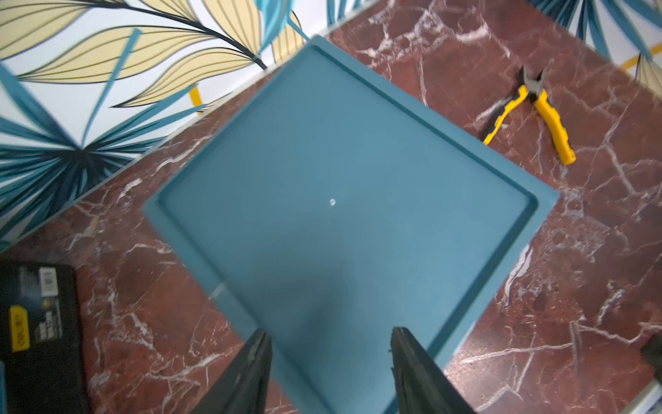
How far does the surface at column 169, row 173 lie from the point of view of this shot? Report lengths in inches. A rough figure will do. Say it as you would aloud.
Seventeen inches
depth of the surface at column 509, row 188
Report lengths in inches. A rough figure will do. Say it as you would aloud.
Six inches
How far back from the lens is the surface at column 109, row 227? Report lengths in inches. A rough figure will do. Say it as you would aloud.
Sixteen inches
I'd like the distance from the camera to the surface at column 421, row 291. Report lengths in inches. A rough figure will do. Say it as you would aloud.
Five inches
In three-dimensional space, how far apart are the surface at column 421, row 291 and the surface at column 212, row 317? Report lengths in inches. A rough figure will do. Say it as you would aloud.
Fourteen inches
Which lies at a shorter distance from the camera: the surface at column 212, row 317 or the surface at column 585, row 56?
The surface at column 212, row 317
